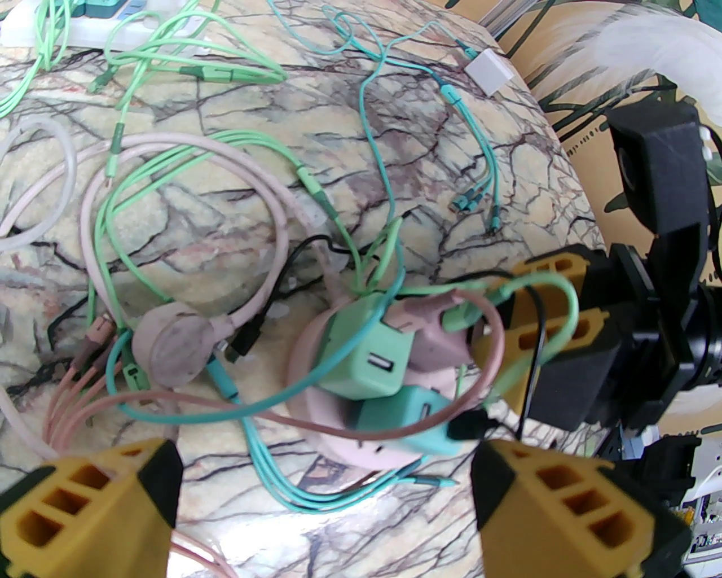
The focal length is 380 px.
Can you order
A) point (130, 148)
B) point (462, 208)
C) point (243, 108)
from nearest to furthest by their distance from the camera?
point (130, 148) < point (243, 108) < point (462, 208)

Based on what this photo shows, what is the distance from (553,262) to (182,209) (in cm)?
20.6

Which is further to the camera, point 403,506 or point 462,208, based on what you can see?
point 462,208

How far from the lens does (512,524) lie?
0.064m

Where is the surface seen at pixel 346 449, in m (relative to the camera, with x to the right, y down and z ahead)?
(0.009, 0.088, 0.181)

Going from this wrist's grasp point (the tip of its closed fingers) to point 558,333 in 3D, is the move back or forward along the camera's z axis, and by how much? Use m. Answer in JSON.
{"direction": "forward", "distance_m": 0.035}

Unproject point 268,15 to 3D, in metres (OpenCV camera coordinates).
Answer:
(-0.058, -0.255, 0.294)

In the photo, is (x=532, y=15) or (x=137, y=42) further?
(x=532, y=15)

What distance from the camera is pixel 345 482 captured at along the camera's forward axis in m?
0.199

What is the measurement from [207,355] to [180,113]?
165mm

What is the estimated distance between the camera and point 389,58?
1.129ft

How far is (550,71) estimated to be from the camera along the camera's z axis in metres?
0.534

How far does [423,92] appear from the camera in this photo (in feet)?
1.162

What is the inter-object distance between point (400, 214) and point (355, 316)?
0.444 ft

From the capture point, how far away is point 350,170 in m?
0.271

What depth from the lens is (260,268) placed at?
0.218m

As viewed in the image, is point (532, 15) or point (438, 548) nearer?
point (438, 548)

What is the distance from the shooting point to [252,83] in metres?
0.258

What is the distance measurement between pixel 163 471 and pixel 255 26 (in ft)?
1.132

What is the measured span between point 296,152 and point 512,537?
0.252 m

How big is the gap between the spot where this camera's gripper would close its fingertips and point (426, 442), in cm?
9.0

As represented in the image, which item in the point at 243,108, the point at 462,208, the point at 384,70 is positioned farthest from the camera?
the point at 384,70

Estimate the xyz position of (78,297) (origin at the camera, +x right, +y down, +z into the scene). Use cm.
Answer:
(-13.2, 1.0, 16.5)

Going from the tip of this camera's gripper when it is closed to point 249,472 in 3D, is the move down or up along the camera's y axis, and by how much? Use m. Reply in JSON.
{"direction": "down", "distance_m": 0.058}

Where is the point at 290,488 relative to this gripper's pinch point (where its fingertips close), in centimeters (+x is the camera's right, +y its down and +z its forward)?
(-1.6, 6.9, 9.0)

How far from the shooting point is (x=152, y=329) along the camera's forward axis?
0.141 m

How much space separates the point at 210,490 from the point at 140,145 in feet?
0.670
